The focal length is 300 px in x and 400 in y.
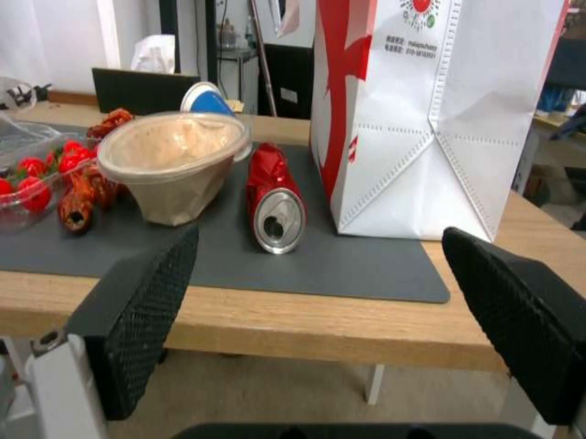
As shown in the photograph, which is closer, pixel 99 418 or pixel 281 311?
pixel 99 418

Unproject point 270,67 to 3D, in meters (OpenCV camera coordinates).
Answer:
(-0.225, -1.066, 2.772)

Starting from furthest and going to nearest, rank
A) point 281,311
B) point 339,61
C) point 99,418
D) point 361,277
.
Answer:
point 339,61 > point 361,277 > point 281,311 > point 99,418

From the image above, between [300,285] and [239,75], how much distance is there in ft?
5.781

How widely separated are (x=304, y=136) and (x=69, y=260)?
511 mm

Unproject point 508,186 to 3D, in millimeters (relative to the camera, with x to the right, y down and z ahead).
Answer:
(247, -29, 339)

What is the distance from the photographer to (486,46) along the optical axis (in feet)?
0.973

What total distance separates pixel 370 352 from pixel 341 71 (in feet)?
0.753

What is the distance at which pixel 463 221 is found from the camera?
356 mm

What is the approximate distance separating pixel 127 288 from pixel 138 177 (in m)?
0.215

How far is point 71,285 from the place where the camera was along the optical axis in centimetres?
25.8

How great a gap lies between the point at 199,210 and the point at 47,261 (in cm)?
14.9

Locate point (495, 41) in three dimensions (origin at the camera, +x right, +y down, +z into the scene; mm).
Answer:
(203, -134, 295)

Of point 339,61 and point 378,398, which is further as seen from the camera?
point 378,398

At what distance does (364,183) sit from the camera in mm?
333

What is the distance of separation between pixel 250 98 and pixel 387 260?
2.220 m

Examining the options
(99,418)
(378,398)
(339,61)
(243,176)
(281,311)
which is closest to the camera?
(99,418)

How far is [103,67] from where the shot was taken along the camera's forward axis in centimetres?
69.2

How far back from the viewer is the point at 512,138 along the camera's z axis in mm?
323

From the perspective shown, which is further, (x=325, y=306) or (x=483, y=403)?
(x=483, y=403)

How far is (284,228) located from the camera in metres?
0.314

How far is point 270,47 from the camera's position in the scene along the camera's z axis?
2.715 m

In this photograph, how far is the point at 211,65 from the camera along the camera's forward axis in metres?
1.419
